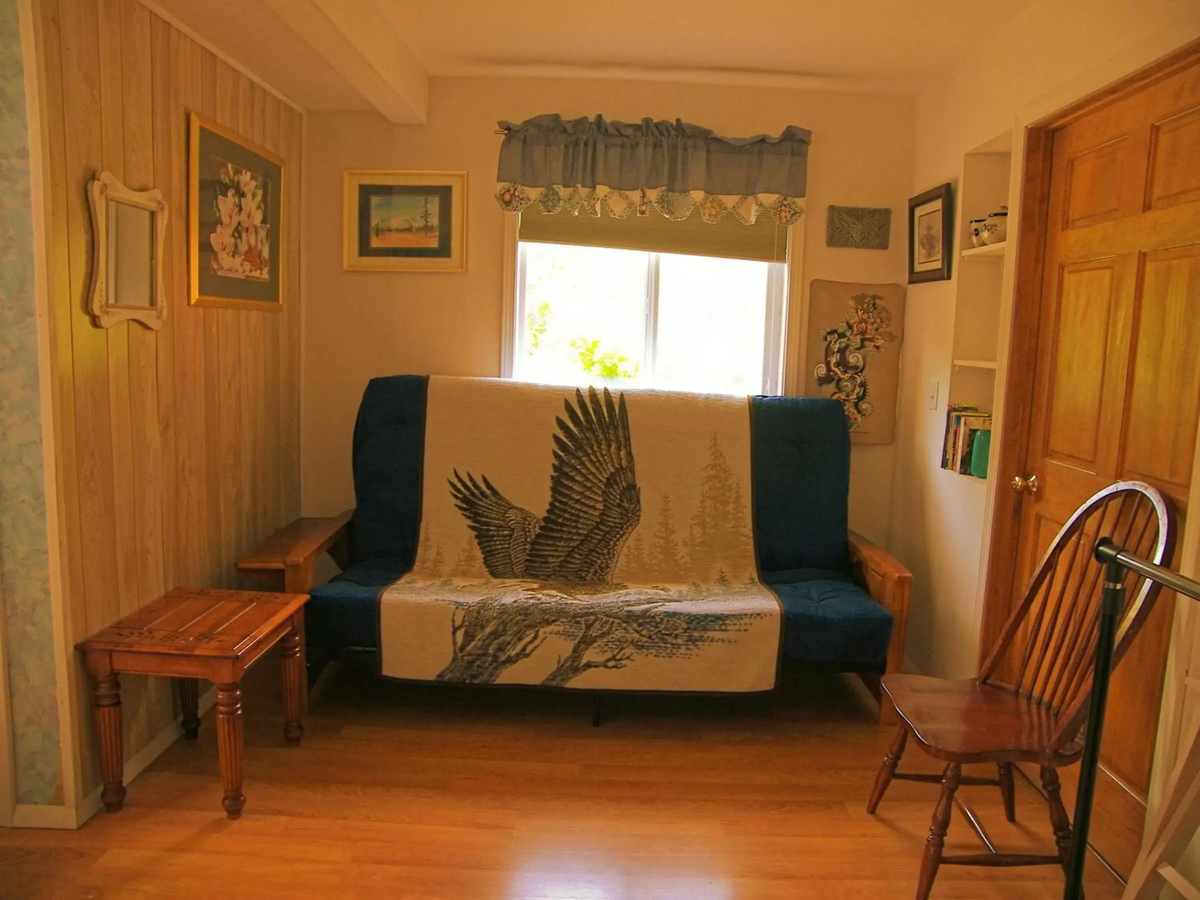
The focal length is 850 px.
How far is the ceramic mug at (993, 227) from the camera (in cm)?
279.5
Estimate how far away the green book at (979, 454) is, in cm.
284.2
